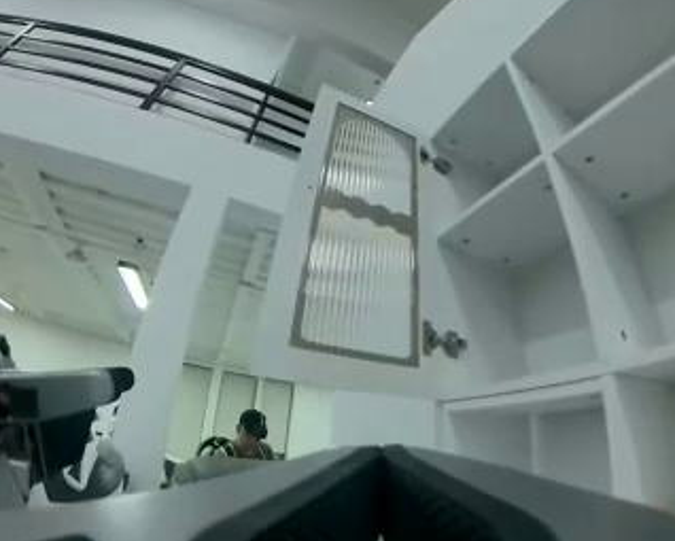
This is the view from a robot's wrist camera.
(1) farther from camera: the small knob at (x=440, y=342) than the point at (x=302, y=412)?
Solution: No
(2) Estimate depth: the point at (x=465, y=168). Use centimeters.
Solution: About 79.7 cm
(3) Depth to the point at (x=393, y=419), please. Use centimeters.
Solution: About 105.5 cm
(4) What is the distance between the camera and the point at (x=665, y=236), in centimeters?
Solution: About 38.0 cm
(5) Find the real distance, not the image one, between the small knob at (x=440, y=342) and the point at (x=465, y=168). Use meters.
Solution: About 0.510 m
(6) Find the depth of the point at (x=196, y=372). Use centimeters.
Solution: About 626.0 cm
